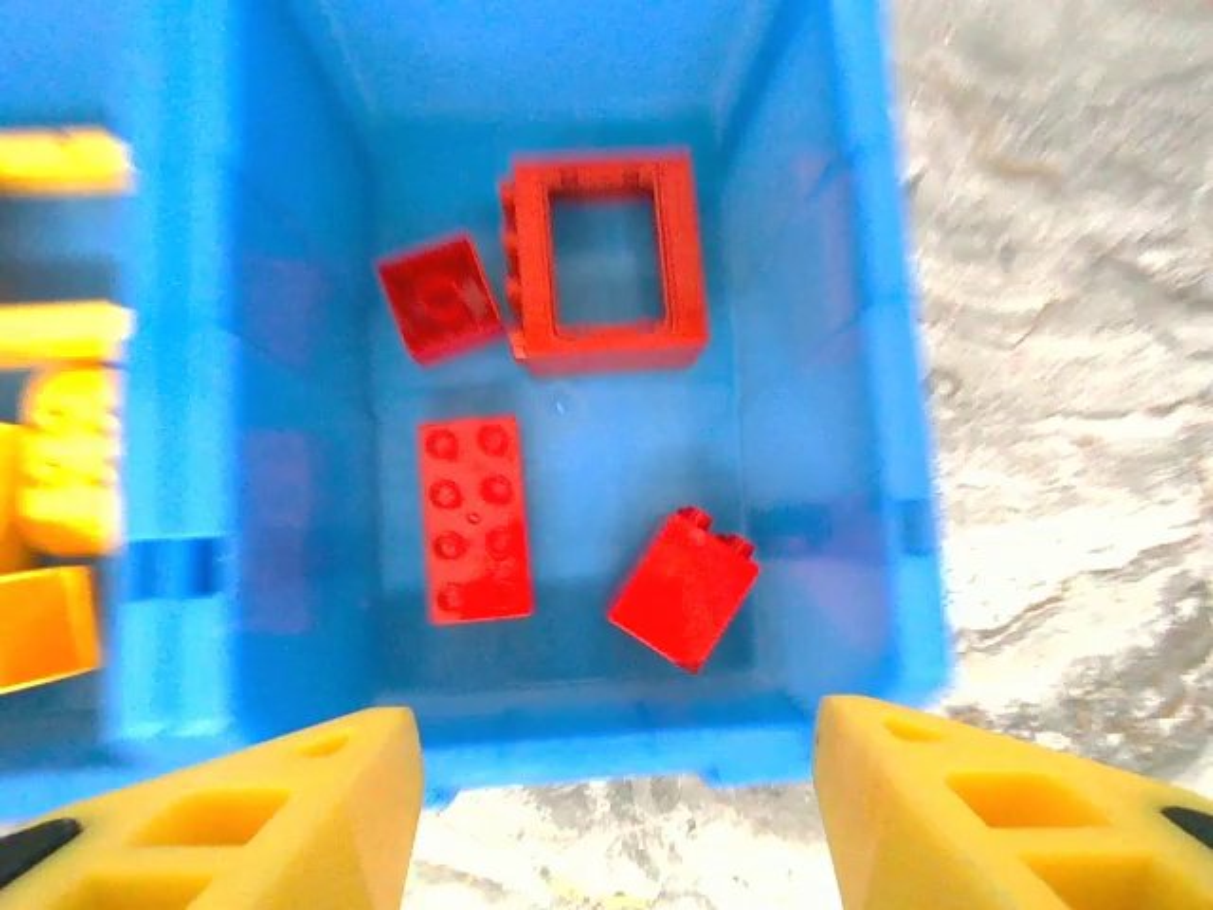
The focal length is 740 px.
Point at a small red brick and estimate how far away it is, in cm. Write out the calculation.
Position in the image: (440, 296)
Endpoints: (422, 248), (461, 351)
Size in pixels = √((461 - 422)² + (351 - 248)²) = 110 px
Real size ≈ 3.5 cm
Distance from the camera = focal length × real size / size in pixels = 740 × 3.5 / 110 = 23.5 cm
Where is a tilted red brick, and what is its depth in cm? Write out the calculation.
Position in the image: (681, 588)
Endpoints: (648, 647), (721, 534)
Size in pixels = √((721 - 648)² + (647 - 534)²) = 135 px
Real size ≈ 4.1 cm
Distance from the camera = focal length × real size / size in pixels = 740 × 4.1 / 135 = 22.5 cm
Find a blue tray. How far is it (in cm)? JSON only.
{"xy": [863, 287], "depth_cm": 15.9}
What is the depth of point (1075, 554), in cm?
26.7
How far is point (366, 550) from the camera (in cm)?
23.4
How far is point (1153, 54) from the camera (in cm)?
29.2
